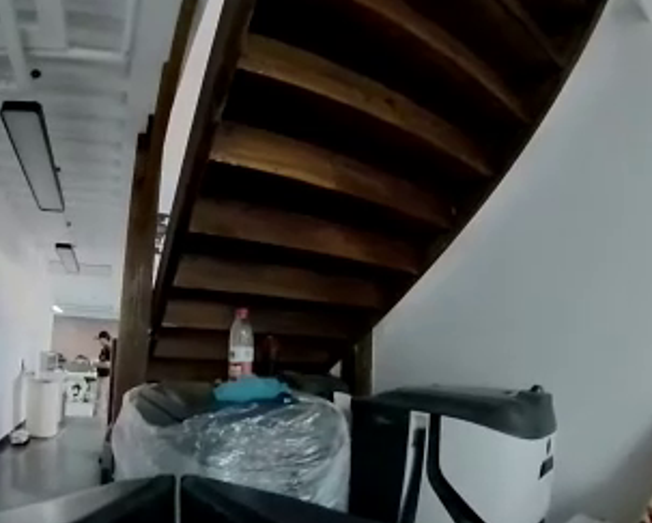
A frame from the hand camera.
Operator: How far back from the lens is the spot at [377, 334]?
Robot: 2.00 metres.
Operator: How far back from the lens is the spot at [149, 326]?
Robot: 1.31 metres.
Operator: How far back from the lens is the spot at [11, 377]?
Robot: 2.16 metres.
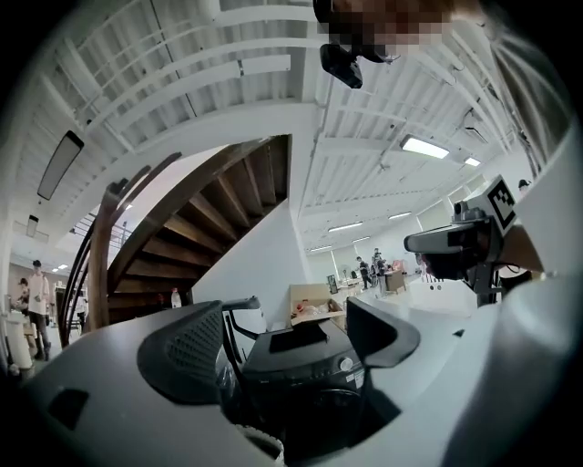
Operator: How far back from the lens is the spot at [338, 174]?
Robot: 2.13 metres.
Operator: How far back from the lens is the spot at [323, 112]?
Robot: 0.85 metres.
Operator: How far back from the lens is the spot at [349, 156]?
Robot: 1.75 metres.
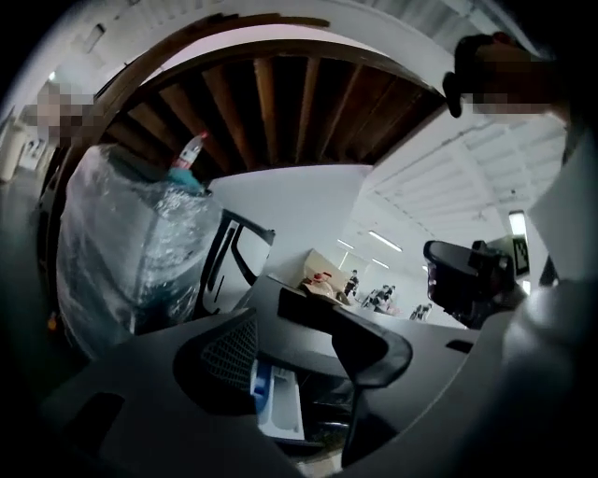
Operator: How far back from the lens is the spot at [414, 204]?
Robot: 2.06 metres.
Operator: How far back from the lens is the spot at [193, 301]?
Robot: 0.60 metres.
Operator: How far back from the lens is the spot at [387, 237]?
Robot: 3.75 metres.
